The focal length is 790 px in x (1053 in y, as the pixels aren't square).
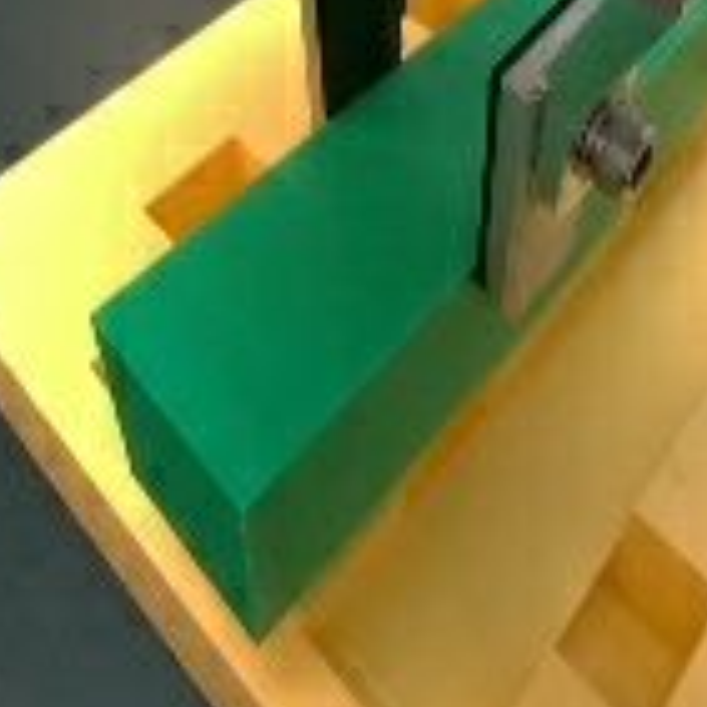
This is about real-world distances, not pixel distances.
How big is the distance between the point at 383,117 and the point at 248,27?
12.2 centimetres

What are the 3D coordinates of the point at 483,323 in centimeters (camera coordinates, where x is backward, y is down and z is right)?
(-14.3, -0.4, 2.4)

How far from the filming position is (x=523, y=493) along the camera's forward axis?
187 mm

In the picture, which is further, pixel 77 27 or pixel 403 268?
pixel 77 27

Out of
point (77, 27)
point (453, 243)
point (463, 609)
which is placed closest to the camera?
point (453, 243)

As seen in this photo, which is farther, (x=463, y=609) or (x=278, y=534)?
(x=463, y=609)

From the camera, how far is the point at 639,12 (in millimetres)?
107

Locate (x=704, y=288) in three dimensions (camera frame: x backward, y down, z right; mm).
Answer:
(-217, -14, 100)

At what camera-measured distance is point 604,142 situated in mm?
108

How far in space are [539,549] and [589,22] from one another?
10.3 centimetres

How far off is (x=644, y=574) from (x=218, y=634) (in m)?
0.098

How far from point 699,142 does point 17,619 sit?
230 mm

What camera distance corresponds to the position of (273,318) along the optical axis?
125mm

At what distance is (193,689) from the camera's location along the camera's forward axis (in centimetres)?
20.9

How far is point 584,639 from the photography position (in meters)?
0.187

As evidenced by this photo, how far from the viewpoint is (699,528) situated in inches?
6.77

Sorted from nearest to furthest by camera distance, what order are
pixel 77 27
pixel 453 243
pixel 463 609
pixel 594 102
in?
1. pixel 594 102
2. pixel 453 243
3. pixel 463 609
4. pixel 77 27

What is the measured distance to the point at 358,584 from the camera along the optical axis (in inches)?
6.91

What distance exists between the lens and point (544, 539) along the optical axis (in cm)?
18.2

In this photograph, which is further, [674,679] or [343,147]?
[674,679]

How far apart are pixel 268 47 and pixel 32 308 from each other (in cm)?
9.6

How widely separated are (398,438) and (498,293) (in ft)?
0.088

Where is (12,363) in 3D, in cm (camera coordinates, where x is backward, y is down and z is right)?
(-19.1, 0.2, -8.2)
